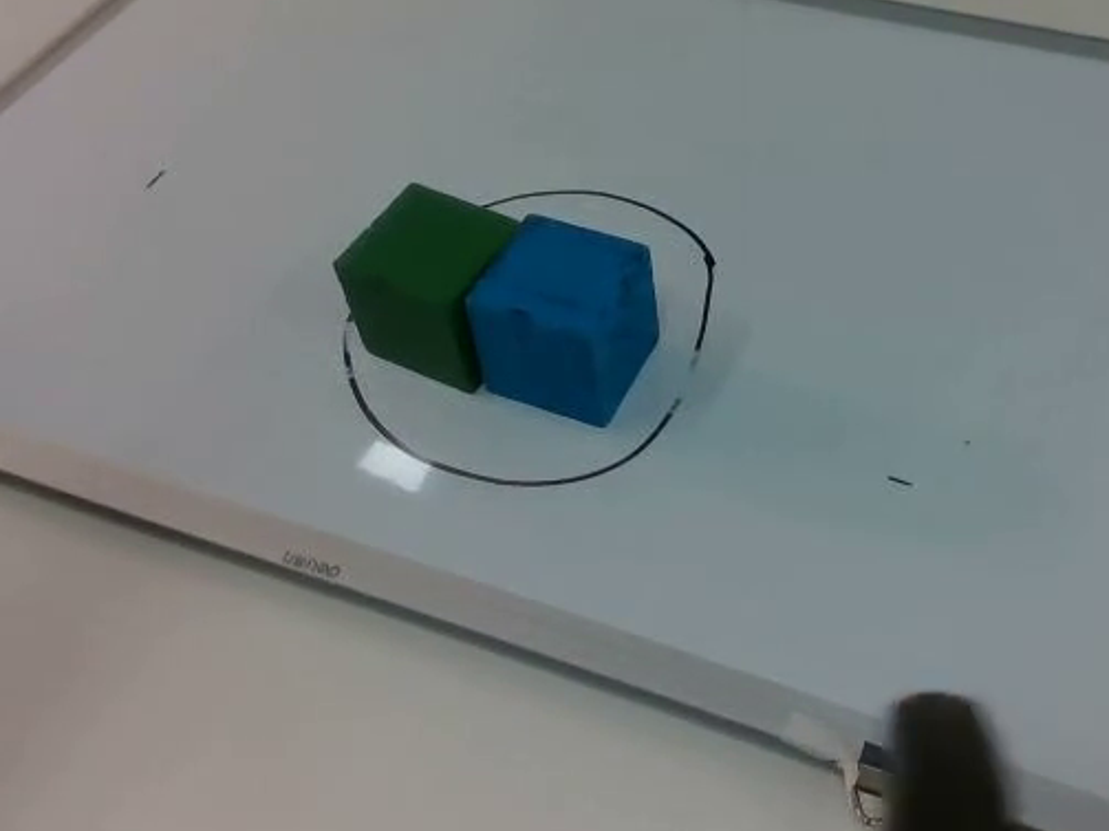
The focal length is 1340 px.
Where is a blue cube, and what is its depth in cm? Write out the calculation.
Pixel: (561, 311)
Endpoints: (534, 403), (590, 229)
Size in pixels = sqrt((590 - 534)^2 + (403 - 229)^2) = 183 px
True size ≈ 6.5 cm
Distance from the camera = focal length * true size / size in pixels = 1340 * 6.5 / 183 = 47.6 cm
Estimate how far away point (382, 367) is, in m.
0.51
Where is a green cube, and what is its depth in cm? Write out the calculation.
Pixel: (408, 272)
Endpoints: (393, 363), (452, 197)
Size in pixels = sqrt((452 - 393)^2 + (363 - 197)^2) = 176 px
True size ≈ 6.5 cm
Distance from the camera = focal length * true size / size in pixels = 1340 * 6.5 / 176 = 49.5 cm
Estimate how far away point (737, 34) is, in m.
0.64
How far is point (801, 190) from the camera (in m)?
0.56
